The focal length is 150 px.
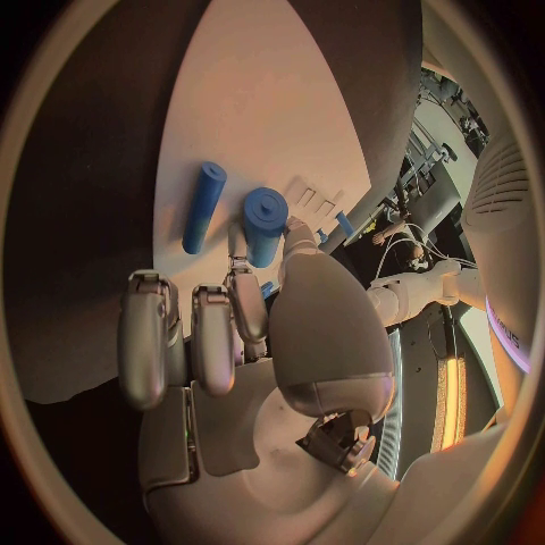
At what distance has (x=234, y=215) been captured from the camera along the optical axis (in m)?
0.12

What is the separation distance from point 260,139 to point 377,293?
39.0cm

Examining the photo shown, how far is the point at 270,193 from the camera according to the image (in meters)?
0.11

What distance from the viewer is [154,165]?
0.06 metres

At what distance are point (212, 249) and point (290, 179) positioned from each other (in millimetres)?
86

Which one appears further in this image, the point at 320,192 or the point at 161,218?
the point at 320,192

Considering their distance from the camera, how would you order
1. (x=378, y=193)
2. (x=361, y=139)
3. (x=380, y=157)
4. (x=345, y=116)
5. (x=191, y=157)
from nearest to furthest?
(x=191, y=157), (x=345, y=116), (x=361, y=139), (x=380, y=157), (x=378, y=193)

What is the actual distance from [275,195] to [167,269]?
0.329 ft

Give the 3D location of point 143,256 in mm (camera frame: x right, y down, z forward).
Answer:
(-90, -9, 89)

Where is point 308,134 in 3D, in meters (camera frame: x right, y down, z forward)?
(0.029, -0.081, 0.093)

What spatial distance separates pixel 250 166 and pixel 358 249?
8.985 ft

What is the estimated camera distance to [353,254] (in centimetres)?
237.7

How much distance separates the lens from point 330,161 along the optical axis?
0.14 m

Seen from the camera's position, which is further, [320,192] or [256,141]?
[320,192]

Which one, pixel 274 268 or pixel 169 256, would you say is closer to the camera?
pixel 169 256

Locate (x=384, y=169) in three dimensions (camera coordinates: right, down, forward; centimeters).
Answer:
(26.9, -19.0, 26.4)

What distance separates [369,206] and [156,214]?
0.61 m

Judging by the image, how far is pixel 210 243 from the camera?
0.13 meters

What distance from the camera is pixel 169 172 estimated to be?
0.06m

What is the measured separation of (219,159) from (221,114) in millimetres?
22

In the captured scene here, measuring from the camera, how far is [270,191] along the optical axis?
0.11 metres

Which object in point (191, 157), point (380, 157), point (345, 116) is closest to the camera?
point (191, 157)

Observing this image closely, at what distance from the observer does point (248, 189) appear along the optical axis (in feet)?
0.34
